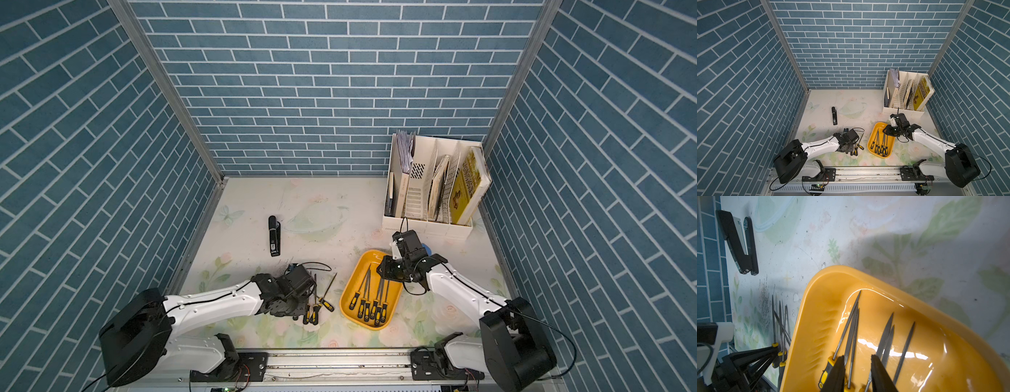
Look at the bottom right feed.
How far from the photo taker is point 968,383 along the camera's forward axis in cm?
9.6

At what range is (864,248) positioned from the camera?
0.494 ft

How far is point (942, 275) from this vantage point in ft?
0.367

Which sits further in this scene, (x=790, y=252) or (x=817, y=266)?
(x=790, y=252)

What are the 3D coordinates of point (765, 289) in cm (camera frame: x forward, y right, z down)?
(30.1, -24.3, -2.0)

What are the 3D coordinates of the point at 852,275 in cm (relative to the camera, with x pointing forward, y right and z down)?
(8.7, -0.1, -1.6)

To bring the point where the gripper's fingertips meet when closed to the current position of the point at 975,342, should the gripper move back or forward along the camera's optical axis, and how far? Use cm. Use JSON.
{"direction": "back", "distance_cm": 3.6}

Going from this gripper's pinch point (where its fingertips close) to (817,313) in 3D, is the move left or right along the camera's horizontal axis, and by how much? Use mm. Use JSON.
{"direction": "left", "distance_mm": 48}

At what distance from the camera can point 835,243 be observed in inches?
6.87

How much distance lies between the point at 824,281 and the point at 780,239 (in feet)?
0.728

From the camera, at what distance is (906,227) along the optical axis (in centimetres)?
12.4

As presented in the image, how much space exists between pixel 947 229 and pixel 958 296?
62 millimetres

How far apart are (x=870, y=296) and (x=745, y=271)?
0.354m

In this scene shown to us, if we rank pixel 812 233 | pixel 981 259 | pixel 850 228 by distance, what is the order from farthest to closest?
pixel 812 233 > pixel 850 228 > pixel 981 259

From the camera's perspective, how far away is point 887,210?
0.133 m

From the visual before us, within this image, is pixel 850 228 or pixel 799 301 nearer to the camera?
pixel 850 228

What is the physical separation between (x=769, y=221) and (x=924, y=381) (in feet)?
1.346

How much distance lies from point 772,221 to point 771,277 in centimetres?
12.2

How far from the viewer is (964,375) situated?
0.328ft

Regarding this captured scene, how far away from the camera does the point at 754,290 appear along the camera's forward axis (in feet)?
1.106

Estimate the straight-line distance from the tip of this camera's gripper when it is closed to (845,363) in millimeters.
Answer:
88

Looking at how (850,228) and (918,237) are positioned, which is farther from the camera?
(850,228)

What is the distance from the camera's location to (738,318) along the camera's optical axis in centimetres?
42.9

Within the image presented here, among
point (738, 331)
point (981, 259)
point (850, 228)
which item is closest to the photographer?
point (981, 259)

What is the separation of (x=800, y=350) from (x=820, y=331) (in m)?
0.033

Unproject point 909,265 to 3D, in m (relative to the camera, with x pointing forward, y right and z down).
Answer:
(0.125, 0.063, -0.034)

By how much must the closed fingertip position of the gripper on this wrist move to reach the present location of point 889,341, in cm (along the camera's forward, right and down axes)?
(4.3, 4.4, 0.1)
